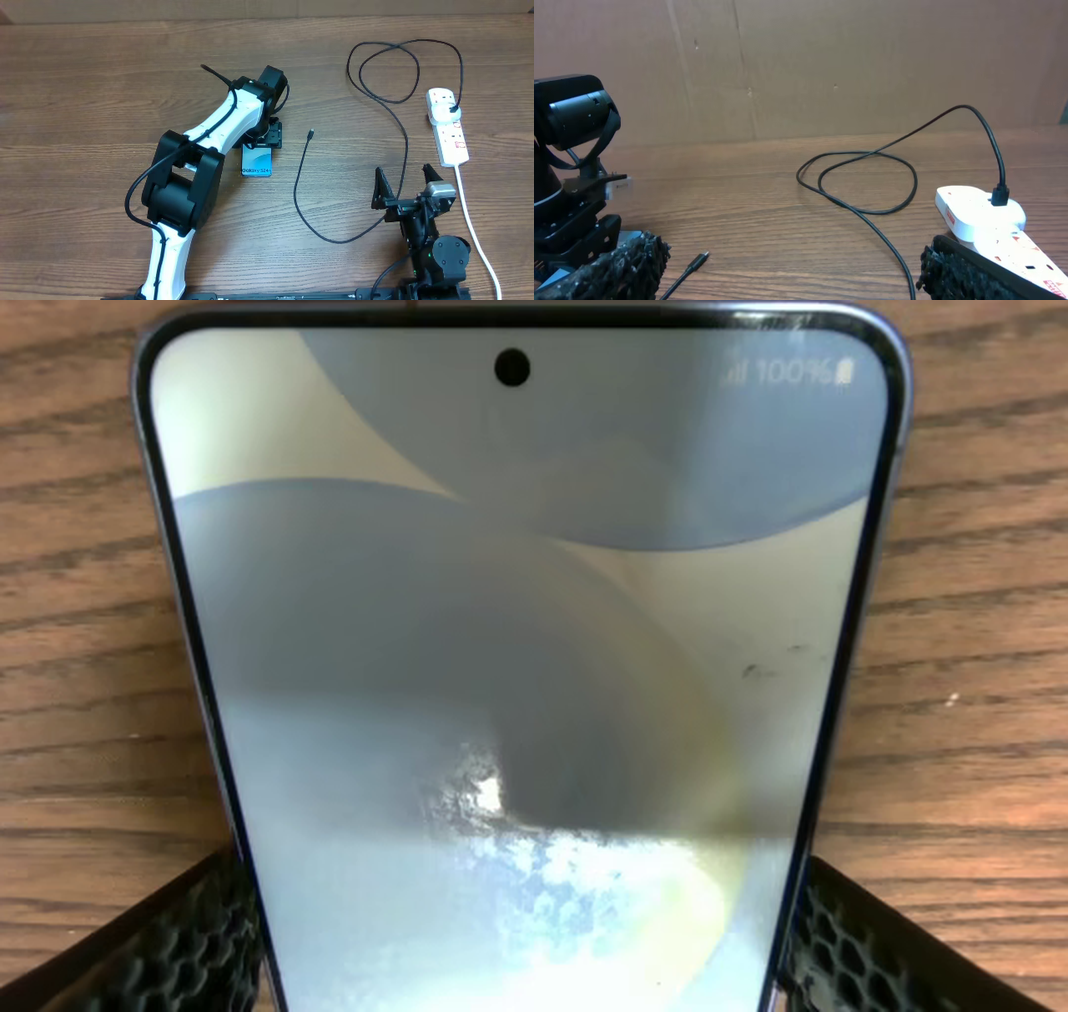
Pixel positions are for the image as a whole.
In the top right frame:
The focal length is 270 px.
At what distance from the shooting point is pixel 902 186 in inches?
16.86

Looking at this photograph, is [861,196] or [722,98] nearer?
[861,196]

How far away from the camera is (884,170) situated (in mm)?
477

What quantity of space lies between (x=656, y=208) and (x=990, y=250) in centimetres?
45.9

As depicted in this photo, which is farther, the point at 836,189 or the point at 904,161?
the point at 904,161

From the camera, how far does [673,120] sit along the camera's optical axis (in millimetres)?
659

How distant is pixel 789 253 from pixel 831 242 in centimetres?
5.4

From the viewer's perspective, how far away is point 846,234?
0.347 m

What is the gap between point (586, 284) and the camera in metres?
0.061

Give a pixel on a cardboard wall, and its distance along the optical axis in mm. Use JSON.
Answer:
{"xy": [784, 68], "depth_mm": 580}

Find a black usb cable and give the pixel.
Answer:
(701, 258)

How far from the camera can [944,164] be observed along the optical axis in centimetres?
47.4

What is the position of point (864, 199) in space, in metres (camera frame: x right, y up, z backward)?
(0.100, -0.076, -0.407)

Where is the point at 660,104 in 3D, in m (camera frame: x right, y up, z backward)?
(-0.330, 0.107, -0.644)

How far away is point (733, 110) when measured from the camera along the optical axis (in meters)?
0.632

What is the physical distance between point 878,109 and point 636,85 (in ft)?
1.844

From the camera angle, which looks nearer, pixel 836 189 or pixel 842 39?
pixel 836 189

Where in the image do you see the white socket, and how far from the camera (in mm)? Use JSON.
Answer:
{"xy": [981, 211], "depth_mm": 282}

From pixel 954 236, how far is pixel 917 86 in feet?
1.138

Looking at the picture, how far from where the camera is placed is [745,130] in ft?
2.132
